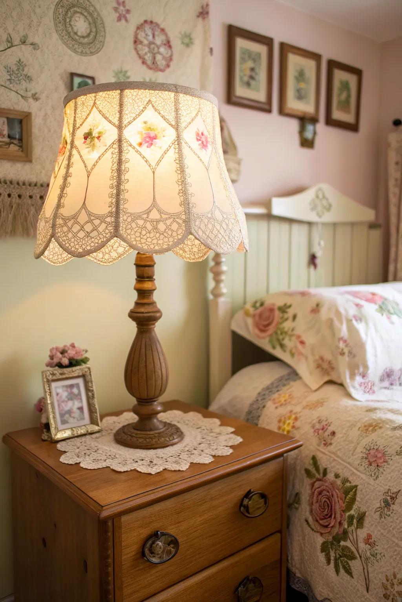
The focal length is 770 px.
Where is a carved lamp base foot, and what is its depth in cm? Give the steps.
Pixel: (148, 436)
Endpoints: (114, 437), (183, 436)
Apparent size = √((183 - 114)² + (437 - 436)²) = 69 px
Physical size ≈ 12.1 cm
Distance = focal length · physical size / apparent size = 770 · 12.1 / 69 = 135.0 cm
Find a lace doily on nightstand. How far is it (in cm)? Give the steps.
Pixel: (151, 460)
Endpoints: (57, 448), (242, 439)
Apparent size = √((242 - 57)² + (448 - 439)²) = 185 px
Physical size ≈ 32.0 cm
Distance = focal length · physical size / apparent size = 770 · 32.0 / 185 = 133.2 cm
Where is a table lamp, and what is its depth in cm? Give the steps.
Pixel: (140, 207)
Endpoints: (134, 81), (146, 445)
Apparent size = √((146 - 134)² + (445 - 81)²) = 364 px
Physical size ≈ 57.5 cm
Distance = focal length · physical size / apparent size = 770 · 57.5 / 364 = 121.6 cm
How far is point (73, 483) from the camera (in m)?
1.200
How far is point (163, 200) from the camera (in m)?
1.181
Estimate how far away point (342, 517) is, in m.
1.339
